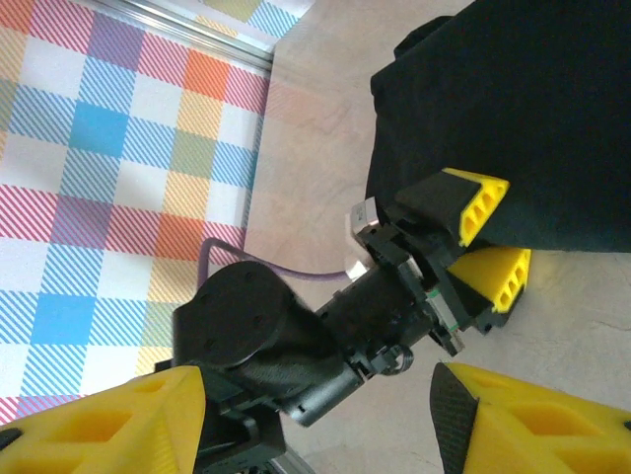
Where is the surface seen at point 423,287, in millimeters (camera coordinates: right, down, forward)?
(64, 28, 219)

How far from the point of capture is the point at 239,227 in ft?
2.780

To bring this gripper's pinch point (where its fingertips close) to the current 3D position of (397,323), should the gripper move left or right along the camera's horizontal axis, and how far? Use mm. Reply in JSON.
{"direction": "right", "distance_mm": 49}

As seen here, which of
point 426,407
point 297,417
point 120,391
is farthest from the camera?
point 426,407

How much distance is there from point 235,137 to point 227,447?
0.723 m

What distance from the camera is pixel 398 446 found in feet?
1.174

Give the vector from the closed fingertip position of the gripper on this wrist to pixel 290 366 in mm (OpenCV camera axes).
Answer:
(-11, 27, 93)

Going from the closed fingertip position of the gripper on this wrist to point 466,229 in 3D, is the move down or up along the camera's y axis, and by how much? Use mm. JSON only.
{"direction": "up", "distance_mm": 40}

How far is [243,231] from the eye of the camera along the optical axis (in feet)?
2.797

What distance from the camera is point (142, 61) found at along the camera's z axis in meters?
0.757

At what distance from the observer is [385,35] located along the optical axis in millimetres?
480

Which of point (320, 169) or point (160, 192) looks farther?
point (160, 192)

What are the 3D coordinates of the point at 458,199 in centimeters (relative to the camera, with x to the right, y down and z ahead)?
(8.5, -2.2, 22.3)

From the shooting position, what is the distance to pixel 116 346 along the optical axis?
0.721 m

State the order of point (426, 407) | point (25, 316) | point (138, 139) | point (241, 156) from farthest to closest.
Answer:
point (241, 156)
point (138, 139)
point (25, 316)
point (426, 407)

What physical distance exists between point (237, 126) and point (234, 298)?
0.728m

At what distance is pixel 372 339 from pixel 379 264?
47mm

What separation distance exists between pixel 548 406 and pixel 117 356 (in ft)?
2.600

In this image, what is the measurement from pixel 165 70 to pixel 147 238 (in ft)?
1.119

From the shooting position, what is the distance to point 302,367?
0.192 metres

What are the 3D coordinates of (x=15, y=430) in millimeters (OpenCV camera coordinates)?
(-48, 31, 63)

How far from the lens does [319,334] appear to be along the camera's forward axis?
20.3cm

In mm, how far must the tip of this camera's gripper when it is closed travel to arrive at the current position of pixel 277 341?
83

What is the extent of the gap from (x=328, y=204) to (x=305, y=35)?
36.4cm

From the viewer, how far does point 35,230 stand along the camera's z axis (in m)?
0.660

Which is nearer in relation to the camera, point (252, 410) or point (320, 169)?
point (252, 410)

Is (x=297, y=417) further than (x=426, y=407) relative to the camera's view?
No
